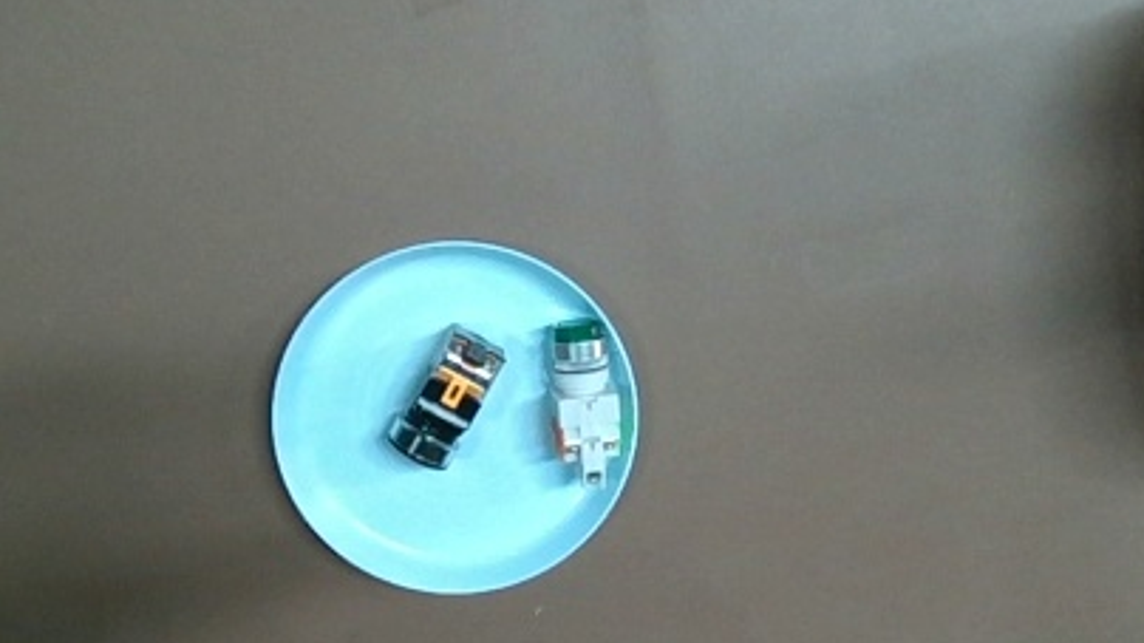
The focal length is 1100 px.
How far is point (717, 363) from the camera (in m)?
0.576
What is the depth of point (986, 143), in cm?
55.5
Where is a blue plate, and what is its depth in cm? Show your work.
Location: (479, 525)
Edge pixels: (455, 242), (455, 593)
Apparent size = 593 - 242 = 351 px
Physical size ~ 18.4 cm
Depth = focal length * physical size / apparent size = 1100 * 18.4 / 351 = 57.7 cm
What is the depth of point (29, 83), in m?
0.525
